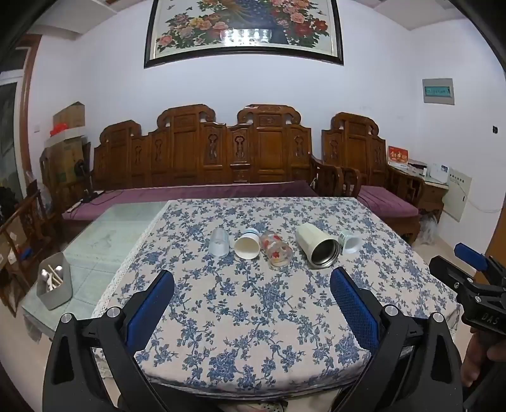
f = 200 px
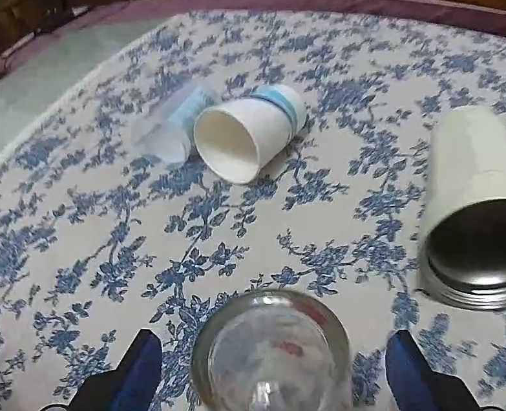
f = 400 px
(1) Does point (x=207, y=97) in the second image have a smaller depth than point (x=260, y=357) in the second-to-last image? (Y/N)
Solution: N
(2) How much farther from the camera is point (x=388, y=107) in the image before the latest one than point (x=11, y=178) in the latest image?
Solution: 37.3 inches
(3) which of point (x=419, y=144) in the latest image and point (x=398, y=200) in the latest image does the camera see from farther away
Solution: Point (x=419, y=144) in the latest image
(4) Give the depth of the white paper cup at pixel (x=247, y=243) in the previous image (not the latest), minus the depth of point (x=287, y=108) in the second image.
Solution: 7.5 inches
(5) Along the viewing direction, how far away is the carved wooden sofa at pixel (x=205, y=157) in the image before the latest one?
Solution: 59.4 inches
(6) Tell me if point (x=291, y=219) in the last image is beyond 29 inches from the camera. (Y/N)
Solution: N
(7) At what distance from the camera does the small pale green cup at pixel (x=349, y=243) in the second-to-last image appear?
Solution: 21.0 inches
